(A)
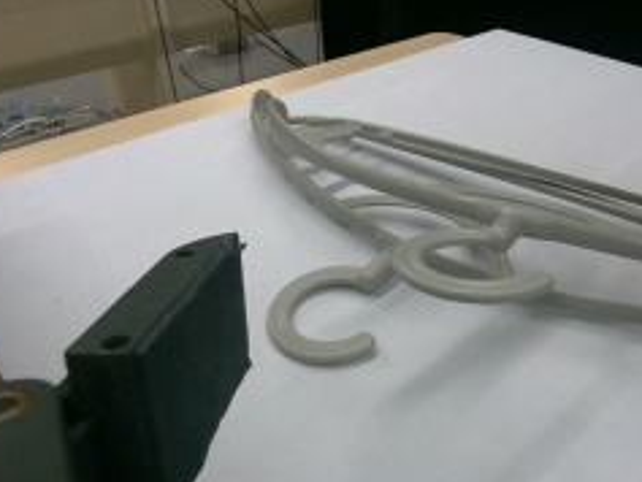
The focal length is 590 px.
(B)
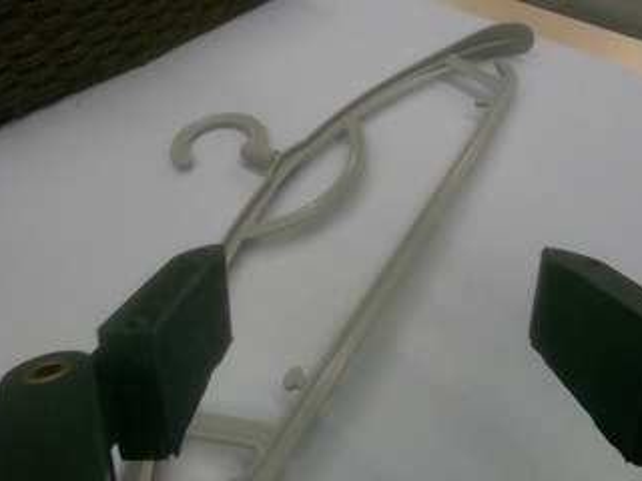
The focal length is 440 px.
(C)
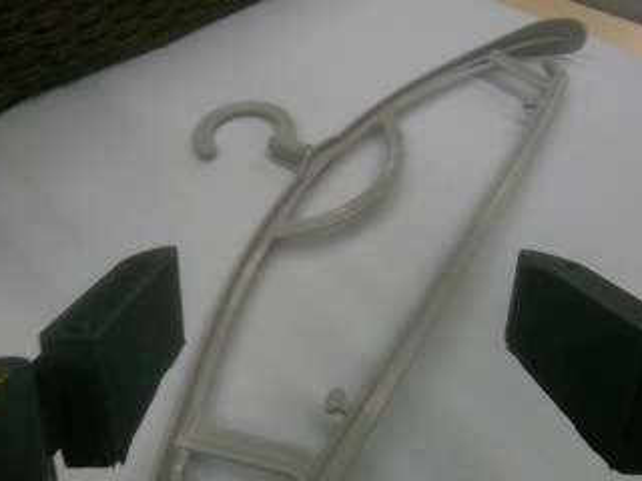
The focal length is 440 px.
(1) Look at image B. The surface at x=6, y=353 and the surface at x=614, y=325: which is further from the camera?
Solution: The surface at x=6, y=353 is more distant.
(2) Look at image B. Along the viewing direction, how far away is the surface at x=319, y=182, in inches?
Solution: It's about 10.8 in away.
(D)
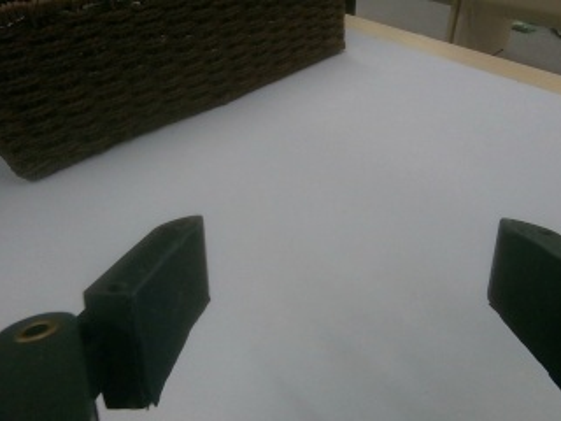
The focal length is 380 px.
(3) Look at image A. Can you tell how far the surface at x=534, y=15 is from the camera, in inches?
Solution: That's 43.6 in.
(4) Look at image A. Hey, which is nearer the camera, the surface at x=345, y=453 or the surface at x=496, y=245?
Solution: the surface at x=345, y=453
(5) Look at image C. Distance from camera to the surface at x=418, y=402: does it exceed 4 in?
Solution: Yes
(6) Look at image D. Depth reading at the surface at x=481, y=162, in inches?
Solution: 11.6 in from the camera.
